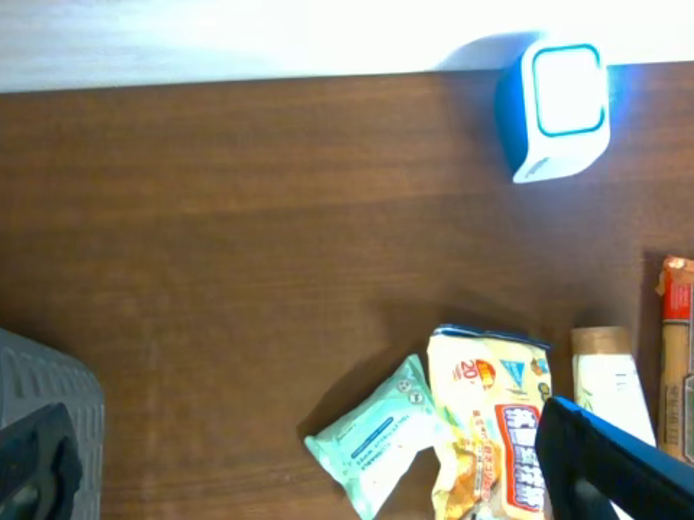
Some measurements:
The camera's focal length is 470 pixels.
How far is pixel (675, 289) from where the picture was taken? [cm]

51 cm

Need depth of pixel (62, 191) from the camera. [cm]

45 cm

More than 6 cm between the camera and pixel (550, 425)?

yes

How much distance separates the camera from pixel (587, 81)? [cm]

48 cm

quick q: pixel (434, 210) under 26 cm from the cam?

no

